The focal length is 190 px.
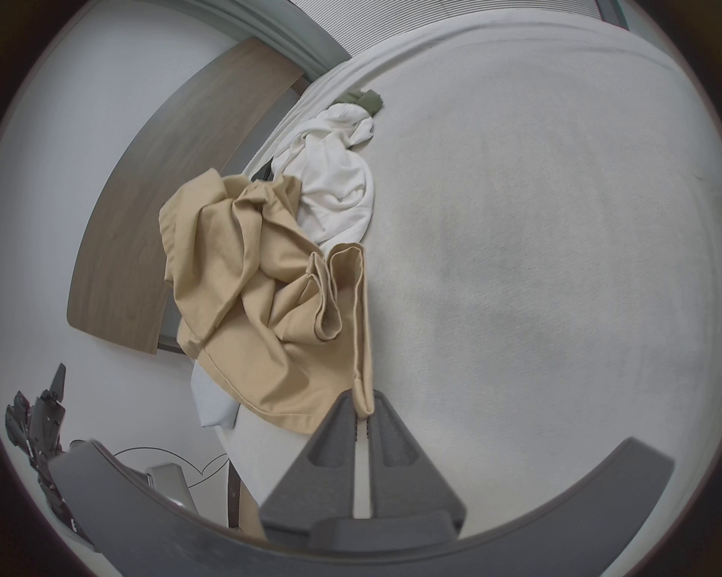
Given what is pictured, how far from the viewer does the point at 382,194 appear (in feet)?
0.548

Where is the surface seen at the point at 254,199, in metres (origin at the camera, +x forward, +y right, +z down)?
(0.142, -0.089, -0.075)

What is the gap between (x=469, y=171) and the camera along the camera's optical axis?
12.0 centimetres

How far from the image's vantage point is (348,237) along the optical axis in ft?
0.533

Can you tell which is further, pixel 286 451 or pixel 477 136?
pixel 286 451

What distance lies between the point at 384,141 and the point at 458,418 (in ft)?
0.861

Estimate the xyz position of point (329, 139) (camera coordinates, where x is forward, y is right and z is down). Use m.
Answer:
(0.189, -0.035, -0.173)

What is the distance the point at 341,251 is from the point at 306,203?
0.113 metres

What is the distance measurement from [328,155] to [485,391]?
238mm

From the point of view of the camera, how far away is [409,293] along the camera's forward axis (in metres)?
0.127

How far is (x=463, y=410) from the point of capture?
0.086 metres

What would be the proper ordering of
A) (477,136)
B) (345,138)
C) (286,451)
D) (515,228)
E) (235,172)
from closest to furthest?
(515,228) → (477,136) → (286,451) → (345,138) → (235,172)

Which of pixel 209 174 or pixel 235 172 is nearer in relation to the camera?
pixel 209 174

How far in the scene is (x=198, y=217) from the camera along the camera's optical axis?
0.434 ft

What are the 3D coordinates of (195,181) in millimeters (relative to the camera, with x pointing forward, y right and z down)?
(145, -167, -110)

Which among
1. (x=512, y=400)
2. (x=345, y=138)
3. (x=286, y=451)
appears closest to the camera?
(x=512, y=400)

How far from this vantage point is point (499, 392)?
79 mm

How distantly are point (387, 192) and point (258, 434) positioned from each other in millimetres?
290

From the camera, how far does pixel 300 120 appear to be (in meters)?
0.436

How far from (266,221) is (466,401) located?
18.8 centimetres

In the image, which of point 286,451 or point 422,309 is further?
point 286,451

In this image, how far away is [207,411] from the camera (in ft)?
0.670

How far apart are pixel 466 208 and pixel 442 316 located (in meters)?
0.075
